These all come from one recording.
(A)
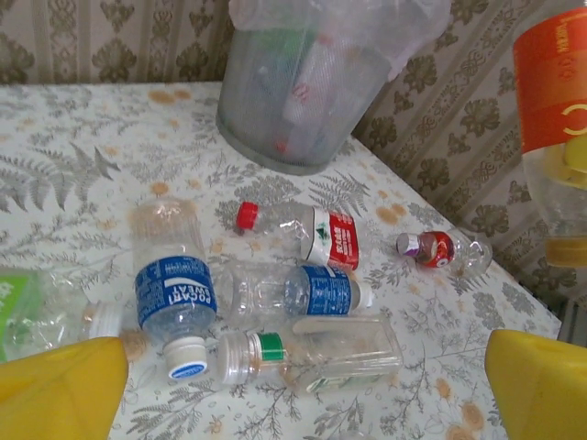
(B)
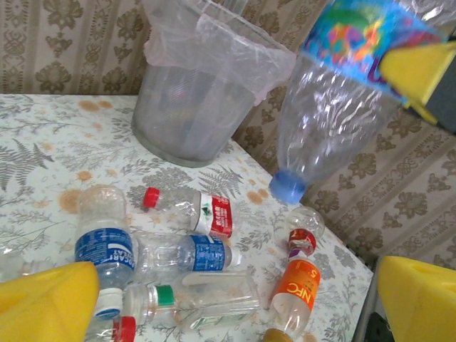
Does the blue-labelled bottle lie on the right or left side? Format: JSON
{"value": "left"}
